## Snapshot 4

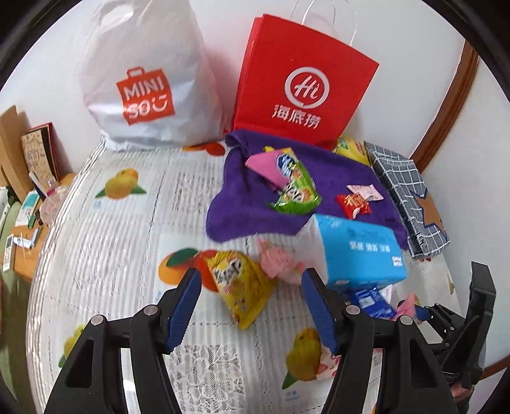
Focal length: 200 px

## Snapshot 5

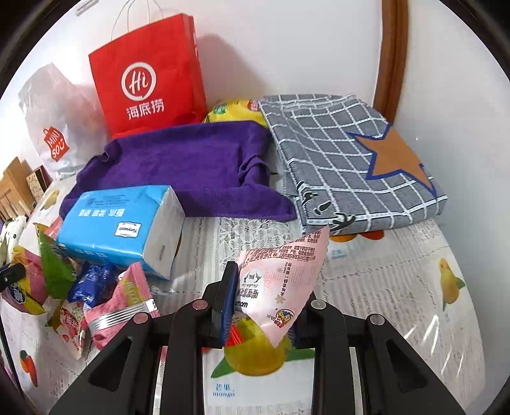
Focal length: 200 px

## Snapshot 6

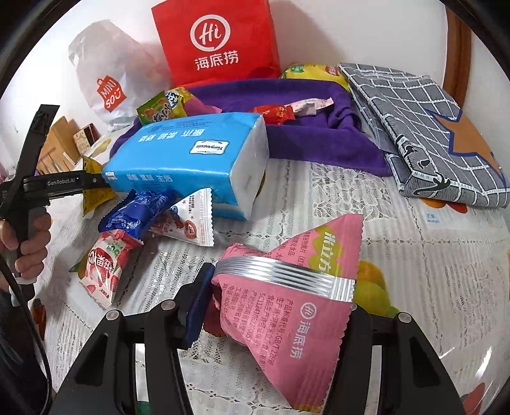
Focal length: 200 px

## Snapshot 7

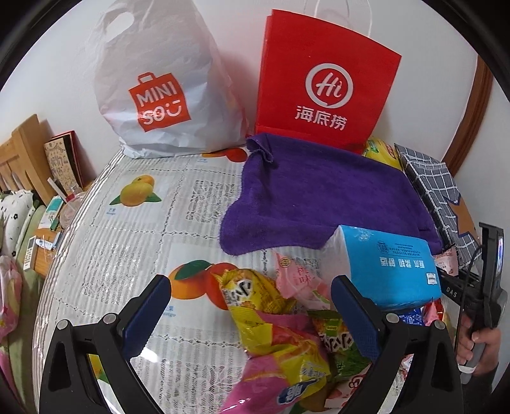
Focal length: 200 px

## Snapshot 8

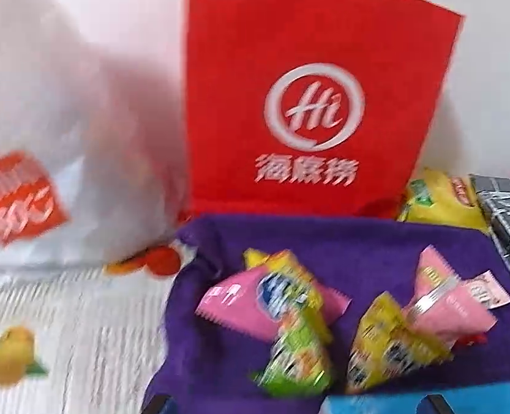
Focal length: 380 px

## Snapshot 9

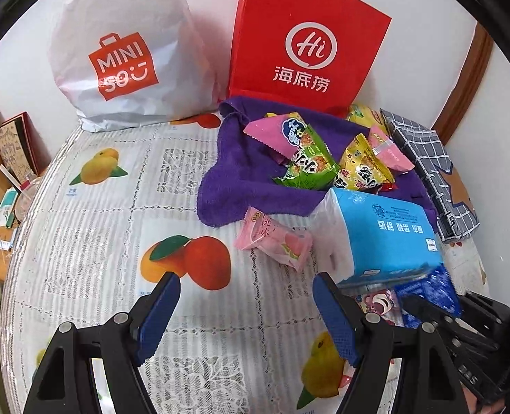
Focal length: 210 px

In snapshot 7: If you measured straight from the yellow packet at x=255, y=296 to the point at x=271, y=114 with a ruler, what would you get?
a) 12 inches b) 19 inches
a)
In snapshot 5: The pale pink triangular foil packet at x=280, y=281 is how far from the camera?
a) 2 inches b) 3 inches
b)
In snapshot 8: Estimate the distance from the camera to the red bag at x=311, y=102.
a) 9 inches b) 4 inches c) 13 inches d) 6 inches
c)
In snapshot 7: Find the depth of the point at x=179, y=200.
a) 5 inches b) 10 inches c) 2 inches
b)
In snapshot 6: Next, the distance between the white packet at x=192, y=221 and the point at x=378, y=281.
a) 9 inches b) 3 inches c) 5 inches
c)
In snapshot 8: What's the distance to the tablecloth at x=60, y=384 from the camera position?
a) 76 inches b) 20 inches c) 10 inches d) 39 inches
c)
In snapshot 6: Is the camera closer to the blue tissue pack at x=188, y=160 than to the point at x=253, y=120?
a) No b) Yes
b)
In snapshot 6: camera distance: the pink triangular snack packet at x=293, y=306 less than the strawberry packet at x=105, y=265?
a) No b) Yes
b)
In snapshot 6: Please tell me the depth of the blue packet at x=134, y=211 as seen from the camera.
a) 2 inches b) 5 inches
b)
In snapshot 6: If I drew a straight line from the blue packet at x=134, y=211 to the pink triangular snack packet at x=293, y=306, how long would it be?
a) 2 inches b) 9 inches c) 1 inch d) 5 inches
d)
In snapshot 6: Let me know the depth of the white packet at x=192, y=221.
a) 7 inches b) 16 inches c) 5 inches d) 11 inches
c)
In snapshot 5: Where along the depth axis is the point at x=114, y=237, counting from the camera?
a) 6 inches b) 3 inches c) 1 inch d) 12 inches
a)
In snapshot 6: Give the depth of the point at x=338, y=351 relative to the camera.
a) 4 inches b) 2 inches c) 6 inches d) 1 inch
b)
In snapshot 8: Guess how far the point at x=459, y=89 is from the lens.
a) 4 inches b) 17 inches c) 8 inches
b)
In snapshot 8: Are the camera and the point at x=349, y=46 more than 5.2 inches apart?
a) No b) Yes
b)
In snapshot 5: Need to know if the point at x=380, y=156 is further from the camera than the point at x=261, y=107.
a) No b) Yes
a)
